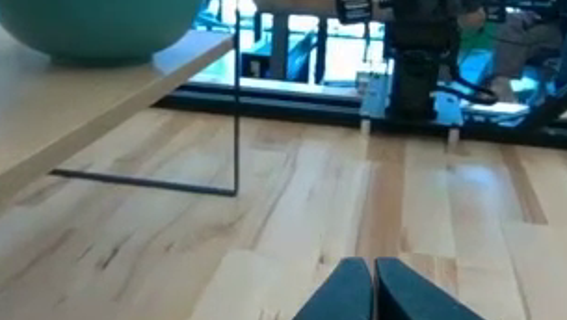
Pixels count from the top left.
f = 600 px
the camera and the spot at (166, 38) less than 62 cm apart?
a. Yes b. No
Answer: a. Yes
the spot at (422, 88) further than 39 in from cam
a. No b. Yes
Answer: a. No
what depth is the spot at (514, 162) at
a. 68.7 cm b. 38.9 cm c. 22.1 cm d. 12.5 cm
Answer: a. 68.7 cm
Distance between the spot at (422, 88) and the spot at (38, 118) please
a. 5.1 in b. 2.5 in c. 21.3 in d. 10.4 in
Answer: c. 21.3 in
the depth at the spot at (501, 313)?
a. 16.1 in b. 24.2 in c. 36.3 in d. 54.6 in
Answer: a. 16.1 in
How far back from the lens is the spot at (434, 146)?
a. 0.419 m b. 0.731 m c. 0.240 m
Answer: b. 0.731 m
